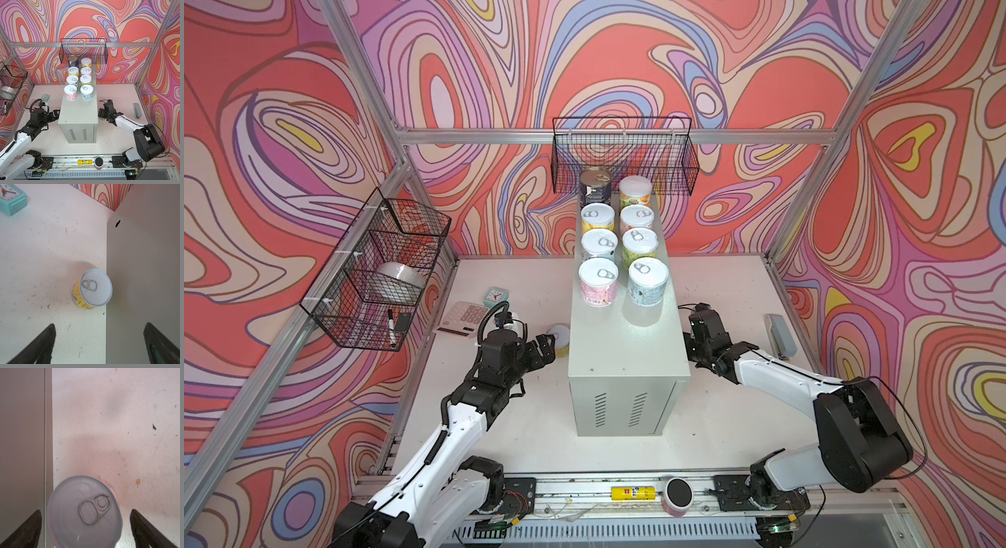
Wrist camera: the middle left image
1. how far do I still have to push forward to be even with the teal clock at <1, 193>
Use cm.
21 cm
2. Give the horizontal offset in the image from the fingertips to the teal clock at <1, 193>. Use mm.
209 mm to the left
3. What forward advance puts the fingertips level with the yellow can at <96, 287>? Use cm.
11 cm
